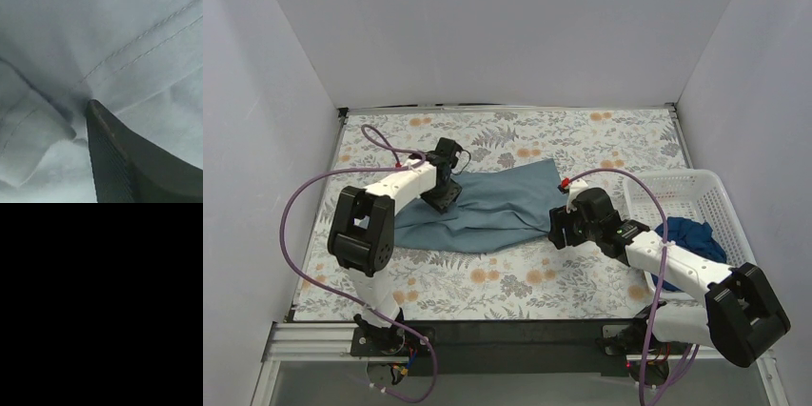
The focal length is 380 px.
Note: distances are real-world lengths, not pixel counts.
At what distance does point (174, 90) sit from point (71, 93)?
43 millimetres

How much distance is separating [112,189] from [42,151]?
7.5cm

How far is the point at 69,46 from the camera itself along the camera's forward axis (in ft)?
0.459

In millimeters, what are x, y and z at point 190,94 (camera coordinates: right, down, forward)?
(37, -3, 166)

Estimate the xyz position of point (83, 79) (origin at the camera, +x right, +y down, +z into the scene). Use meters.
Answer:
(-0.007, -0.009, 0.149)

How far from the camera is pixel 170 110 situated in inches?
6.60

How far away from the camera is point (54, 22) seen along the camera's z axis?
0.133 meters

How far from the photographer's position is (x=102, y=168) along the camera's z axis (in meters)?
0.104

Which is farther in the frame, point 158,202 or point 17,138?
point 17,138

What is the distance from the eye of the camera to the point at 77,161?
17.9cm

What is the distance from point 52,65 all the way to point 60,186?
0.066 m

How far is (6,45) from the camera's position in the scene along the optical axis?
0.437 feet

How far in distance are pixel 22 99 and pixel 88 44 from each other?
0.108ft

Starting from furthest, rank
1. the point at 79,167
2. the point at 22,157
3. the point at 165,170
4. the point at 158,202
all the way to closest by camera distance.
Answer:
1. the point at 79,167
2. the point at 22,157
3. the point at 165,170
4. the point at 158,202

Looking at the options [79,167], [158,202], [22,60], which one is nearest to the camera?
[158,202]

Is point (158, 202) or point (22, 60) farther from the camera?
point (22, 60)

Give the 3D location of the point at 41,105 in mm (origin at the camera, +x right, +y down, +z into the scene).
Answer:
(-24, 1, 149)

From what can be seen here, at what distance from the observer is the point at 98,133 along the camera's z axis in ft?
0.357

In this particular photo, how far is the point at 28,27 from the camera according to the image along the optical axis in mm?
131

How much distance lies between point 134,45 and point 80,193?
0.267ft

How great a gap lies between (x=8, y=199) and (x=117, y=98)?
6.9cm

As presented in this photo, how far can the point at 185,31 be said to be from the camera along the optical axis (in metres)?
0.148

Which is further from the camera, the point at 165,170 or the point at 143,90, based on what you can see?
the point at 143,90
